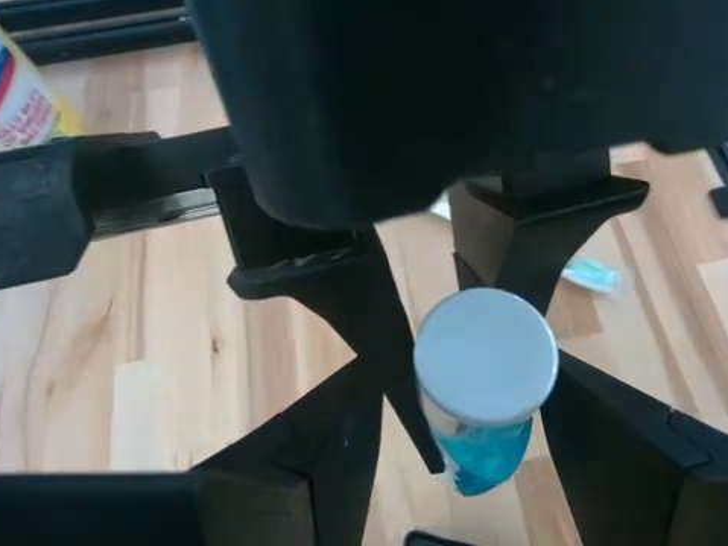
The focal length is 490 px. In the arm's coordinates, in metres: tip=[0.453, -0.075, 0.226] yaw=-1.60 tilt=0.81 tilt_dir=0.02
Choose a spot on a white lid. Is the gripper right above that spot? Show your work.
White lid: at (485, 350)
Going straight down, the gripper lands at: (465, 362)
Offset right in the image ~ 0.002 m
Offset up in the image ~ -0.007 m (as if seen from straight overhead; perspective puts the point's pixel above the landing spot)
Image right, in the arm's axes = (cos(yaw), sin(yaw)) = (cos(-1.60), sin(-1.60)) = (-0.029, -1.000)
Image up, in the arm's axes = (-sin(yaw), cos(yaw)) = (1.000, -0.029)
Move = offset right * image right + offset up * image up = 0.002 * (-0.029, -1.000) + (-0.007) * (1.000, -0.029) = (-0.007, -0.002) m
New position = tip + move = (0.453, -0.075) + (-0.007, -0.002) = (0.446, -0.077) m
Length of the move = sqrt((-0.007)**2 + (-0.002)**2) = 0.007 m
Lined up (within 0.02 m)? 0.007 < 0.02, so yes
